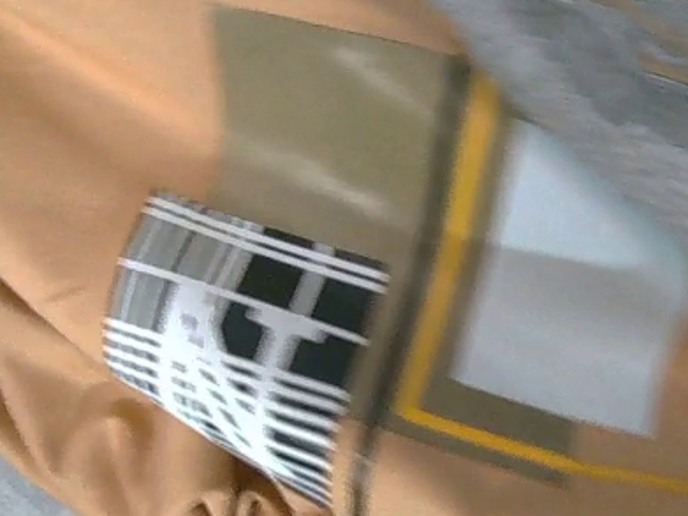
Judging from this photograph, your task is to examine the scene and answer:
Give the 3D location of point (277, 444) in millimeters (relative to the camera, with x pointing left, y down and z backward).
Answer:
(14, 40, -147)

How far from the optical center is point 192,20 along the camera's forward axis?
0.147 metres

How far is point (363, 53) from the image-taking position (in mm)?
141

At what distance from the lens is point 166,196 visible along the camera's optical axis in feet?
0.514

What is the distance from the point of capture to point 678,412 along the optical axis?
13.8cm

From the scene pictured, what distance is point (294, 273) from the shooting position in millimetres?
147

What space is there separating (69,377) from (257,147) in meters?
0.119

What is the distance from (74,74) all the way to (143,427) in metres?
0.107

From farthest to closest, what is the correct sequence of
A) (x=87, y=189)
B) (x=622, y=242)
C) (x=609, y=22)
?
1. (x=609, y=22)
2. (x=87, y=189)
3. (x=622, y=242)

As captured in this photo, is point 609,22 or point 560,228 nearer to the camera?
point 560,228

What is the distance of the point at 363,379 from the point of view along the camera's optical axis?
0.465 feet

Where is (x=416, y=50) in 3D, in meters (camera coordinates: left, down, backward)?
(-0.015, -0.041, -0.139)

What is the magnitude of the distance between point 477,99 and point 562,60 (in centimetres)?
7.9

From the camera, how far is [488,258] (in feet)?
0.466

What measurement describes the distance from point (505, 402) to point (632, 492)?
32 millimetres

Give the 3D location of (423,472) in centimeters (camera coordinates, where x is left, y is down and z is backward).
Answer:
(-1.6, 4.4, -13.8)

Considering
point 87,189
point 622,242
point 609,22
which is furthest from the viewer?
point 609,22

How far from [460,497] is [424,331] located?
0.114ft

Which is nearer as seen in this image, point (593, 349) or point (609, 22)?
point (593, 349)

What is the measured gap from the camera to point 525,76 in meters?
0.207

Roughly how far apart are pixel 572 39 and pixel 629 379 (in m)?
0.110

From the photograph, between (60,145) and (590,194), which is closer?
(590,194)

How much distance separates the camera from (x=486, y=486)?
0.137 metres
